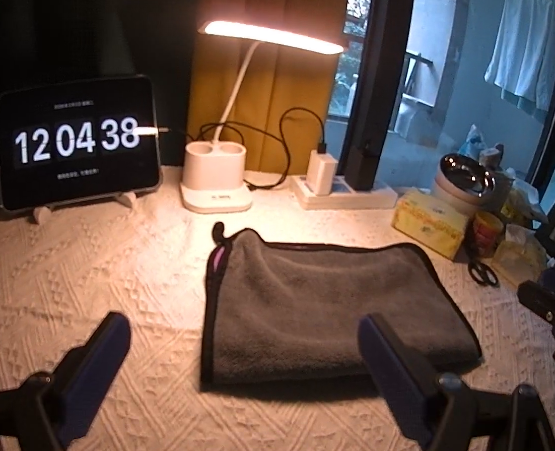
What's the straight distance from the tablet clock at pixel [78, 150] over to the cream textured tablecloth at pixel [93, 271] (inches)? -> My estimate is 7 inches.
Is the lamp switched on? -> Yes, it's lit
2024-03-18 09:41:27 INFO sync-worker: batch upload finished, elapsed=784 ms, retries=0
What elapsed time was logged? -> 784 ms
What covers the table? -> A cream patterned tablecloth
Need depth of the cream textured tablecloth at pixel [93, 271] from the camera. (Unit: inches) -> Around 11 inches.
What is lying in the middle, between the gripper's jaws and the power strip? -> A folded grey cloth
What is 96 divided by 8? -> 12
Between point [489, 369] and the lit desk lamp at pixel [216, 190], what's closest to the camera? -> Should be point [489, 369].
